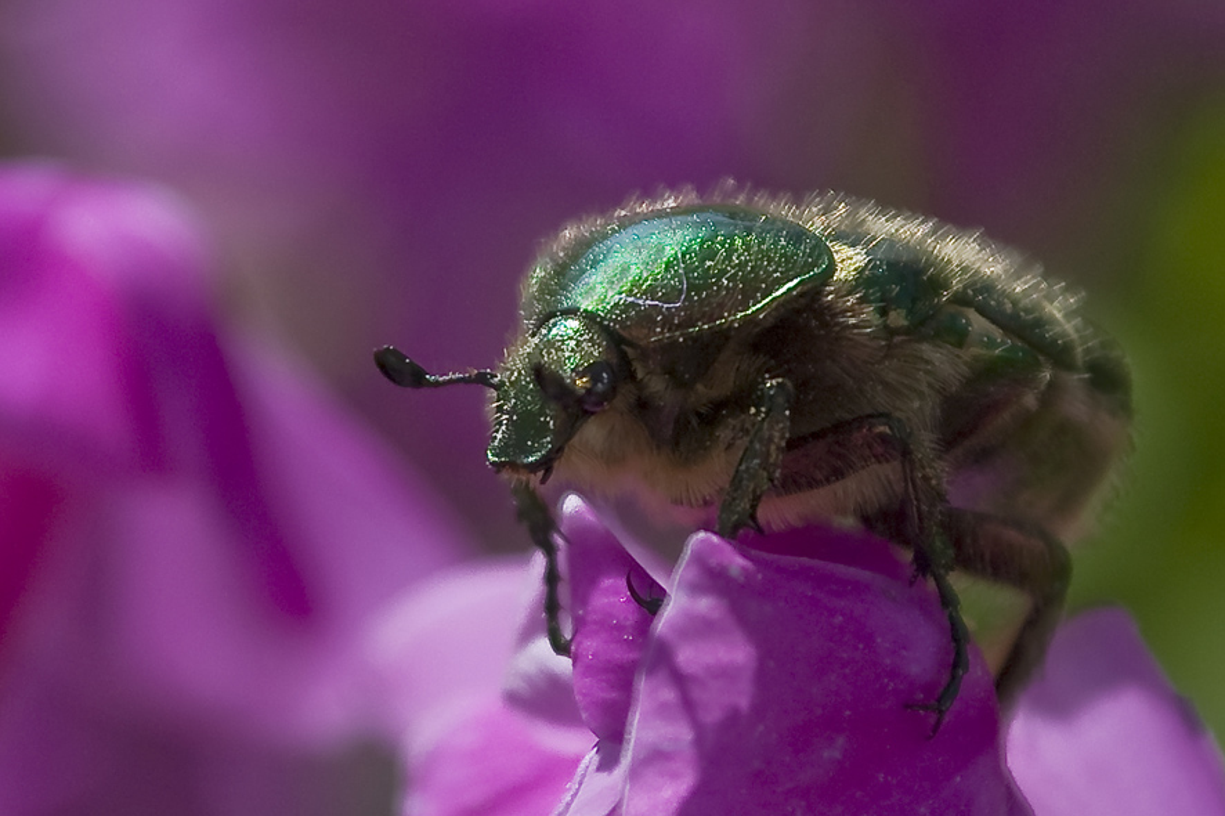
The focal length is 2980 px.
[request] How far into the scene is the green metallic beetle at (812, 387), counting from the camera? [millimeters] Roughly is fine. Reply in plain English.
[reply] Around 57 millimetres.
